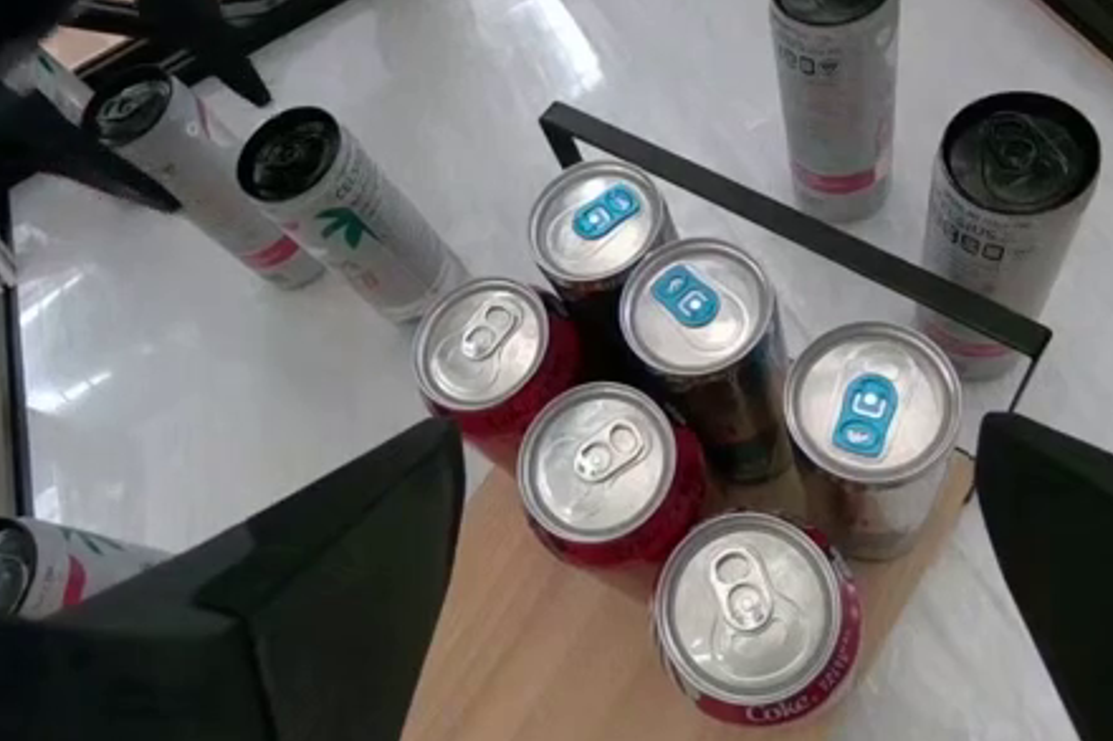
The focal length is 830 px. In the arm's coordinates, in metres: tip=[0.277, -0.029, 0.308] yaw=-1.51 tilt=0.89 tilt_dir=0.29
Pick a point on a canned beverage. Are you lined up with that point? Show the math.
Canned beverage: pixel (755, 608)
Where the gripper would land if lowered straight down: (818, 639)
Offset right in the image ≈ -0.016 m
Offset up in the image ≈ 0.009 m
Image right, in the arm's axes = (cos(yaw), sin(yaw)) = (cos(-1.51), sin(-1.51)) = (0.061, -0.998)
Image up, in the arm's axes = (-sin(yaw), cos(yaw)) = (0.998, 0.061)
Move = offset right * image right + offset up * image up = -0.016 * (0.061, -0.998) + 0.009 * (0.998, 0.061) = (0.008, 0.017) m
Goal = tip + move = (0.277, -0.029) + (0.008, 0.017) = (0.285, -0.012) m
Distance to move = sqrt(0.008^2 + 0.017^2) = 0.019 m
Lined up (within 0.02 m)? 0.019 < 0.02, so yes
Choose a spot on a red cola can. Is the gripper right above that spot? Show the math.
Red cola can: pixel (497, 340)
Where the gripper would land if lowered straight down: (818, 639)
Offset right in the image ≈ -0.105 m
Offset up in the image ≈ 0.106 m
Image right, in the arm's axes = (cos(yaw), sin(yaw)) = (cos(-1.51), sin(-1.51)) = (0.061, -0.998)
Image up, in the arm's axes = (-sin(yaw), cos(yaw)) = (0.998, 0.061)
Move = offset right * image right + offset up * image up = -0.105 * (0.061, -0.998) + 0.106 * (0.998, 0.061) = (0.099, 0.111) m
Goal = tip + move = (0.277, -0.029) + (0.099, 0.111) = (0.376, 0.082) m
Distance to move = sqrt(0.099^2 + 0.111^2) = 0.149 m
Lined up (within 0.02 m)? 0.149 >= 0.02, so no
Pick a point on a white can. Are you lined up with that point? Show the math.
White can: pixel (147, 117)
Where the gripper would land if lowered straight down: (818, 639)
Offset right in the image ≈ -0.317 m
Offset up in the image ≈ 0.266 m
Image right, in the arm's axes = (cos(yaw), sin(yaw)) = (cos(-1.51), sin(-1.51)) = (0.061, -0.998)
Image up, in the arm's axes = (-sin(yaw), cos(yaw)) = (0.998, 0.061)
Move = offset right * image right + offset up * image up = -0.317 * (0.061, -0.998) + 0.266 * (0.998, 0.061) = (0.246, 0.333) m
Goal = tip + move = (0.277, -0.029) + (0.246, 0.333) = (0.523, 0.304) m
Distance to move = sqrt(0.246^2 + 0.333^2) = 0.414 m
Lined up (within 0.02 m)? 0.414 >= 0.02, so no
